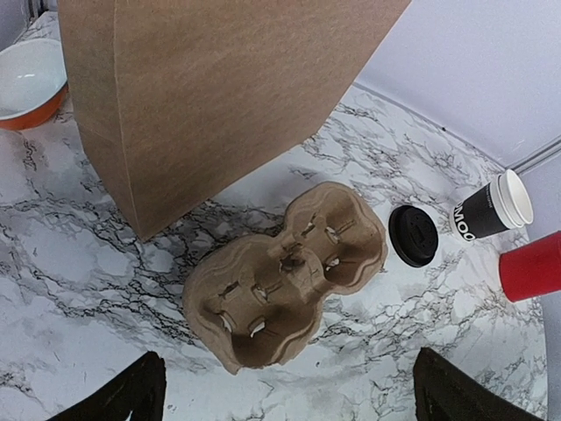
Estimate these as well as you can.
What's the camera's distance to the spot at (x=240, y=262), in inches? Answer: about 9.5 inches
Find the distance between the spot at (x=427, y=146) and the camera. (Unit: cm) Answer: about 49.9 centimetres
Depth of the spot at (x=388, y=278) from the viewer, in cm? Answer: about 34.3 centimetres
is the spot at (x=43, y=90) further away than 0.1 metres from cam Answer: yes
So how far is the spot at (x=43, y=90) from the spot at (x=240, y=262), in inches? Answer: about 11.4 inches
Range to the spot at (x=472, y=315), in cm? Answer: about 38.7 centimetres
